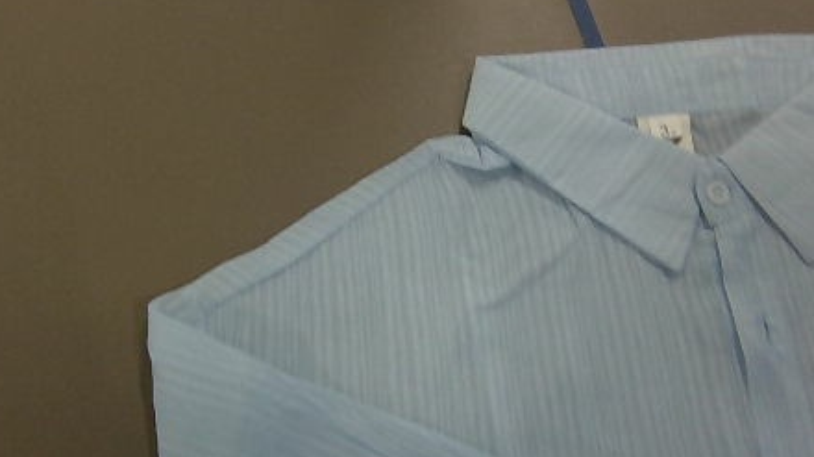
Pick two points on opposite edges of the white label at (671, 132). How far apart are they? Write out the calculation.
Actual span ≈ 2.3 cm
Endpoints: (644, 132), (690, 132)
Apparent span = 690 - 644 = 46 px
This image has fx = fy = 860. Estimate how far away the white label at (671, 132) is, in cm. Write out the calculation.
Depth = focal length * actual span / apparent span = 860 * 2.3 / 46 = 43.0 cm
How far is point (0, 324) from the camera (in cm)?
40.1
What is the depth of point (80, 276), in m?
0.408
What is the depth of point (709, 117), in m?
0.431
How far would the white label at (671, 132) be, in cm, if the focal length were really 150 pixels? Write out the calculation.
Depth = focal length * actual span / apparent span = 150 * 2.3 / 46 = 7.5 cm
